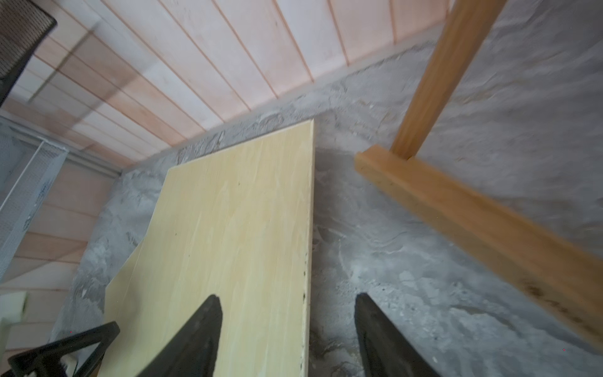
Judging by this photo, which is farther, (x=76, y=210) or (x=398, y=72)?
(x=76, y=210)

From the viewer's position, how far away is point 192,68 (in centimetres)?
37.4

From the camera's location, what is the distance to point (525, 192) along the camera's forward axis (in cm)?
17.4

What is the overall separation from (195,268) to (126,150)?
1.697 feet

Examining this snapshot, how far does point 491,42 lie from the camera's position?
0.769ft

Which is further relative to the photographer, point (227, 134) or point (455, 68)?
point (227, 134)

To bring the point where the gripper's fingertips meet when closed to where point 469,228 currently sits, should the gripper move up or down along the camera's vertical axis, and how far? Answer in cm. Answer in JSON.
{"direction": "up", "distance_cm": 2.4}

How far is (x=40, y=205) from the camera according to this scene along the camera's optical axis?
502 millimetres

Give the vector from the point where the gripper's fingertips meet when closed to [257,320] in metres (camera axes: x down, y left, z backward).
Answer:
(0.066, 0.032, -0.101)

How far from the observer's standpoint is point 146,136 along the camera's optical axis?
53.9 centimetres

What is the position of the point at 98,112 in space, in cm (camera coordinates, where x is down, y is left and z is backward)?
(-15.9, 44.0, -48.2)

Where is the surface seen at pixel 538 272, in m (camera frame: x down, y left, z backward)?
(0.045, -0.139, -0.117)

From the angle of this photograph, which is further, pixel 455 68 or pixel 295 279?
pixel 295 279

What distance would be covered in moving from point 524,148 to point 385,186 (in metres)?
0.125

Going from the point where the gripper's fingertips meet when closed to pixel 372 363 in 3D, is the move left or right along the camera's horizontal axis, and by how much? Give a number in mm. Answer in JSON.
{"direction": "right", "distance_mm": 30}

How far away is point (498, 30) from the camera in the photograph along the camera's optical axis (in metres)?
0.236

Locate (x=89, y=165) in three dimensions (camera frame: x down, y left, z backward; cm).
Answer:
(-5.7, 60.0, -63.0)

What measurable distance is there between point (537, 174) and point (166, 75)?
0.516m

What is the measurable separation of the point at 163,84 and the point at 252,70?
183 millimetres

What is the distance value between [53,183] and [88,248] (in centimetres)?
18.0

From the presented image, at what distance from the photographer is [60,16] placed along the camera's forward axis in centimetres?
31.8

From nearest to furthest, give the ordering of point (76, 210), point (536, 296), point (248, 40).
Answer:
point (536, 296)
point (248, 40)
point (76, 210)

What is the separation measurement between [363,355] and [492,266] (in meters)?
0.116

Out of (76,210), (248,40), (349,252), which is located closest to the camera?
(349,252)

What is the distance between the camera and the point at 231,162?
306 millimetres

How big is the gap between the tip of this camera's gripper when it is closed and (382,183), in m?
0.135

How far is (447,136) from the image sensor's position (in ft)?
0.723
